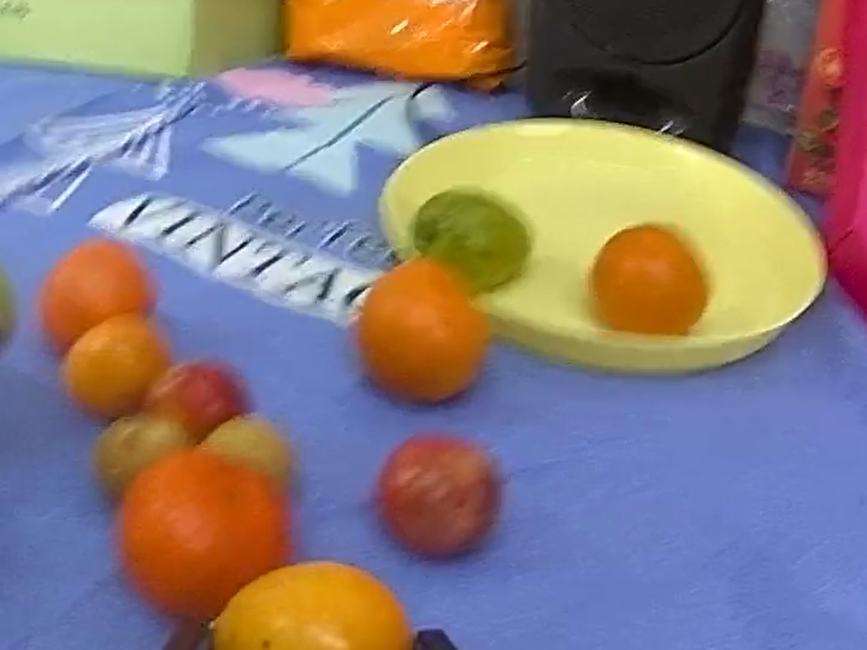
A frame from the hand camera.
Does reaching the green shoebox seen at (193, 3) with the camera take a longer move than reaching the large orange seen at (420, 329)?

Yes.

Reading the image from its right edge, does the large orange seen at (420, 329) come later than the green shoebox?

No.

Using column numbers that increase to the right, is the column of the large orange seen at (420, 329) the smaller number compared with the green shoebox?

No.

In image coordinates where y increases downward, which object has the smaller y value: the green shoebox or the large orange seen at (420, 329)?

The green shoebox.

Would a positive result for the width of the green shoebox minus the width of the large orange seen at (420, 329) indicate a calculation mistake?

No.

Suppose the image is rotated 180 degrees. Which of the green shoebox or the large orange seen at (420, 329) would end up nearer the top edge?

The large orange.

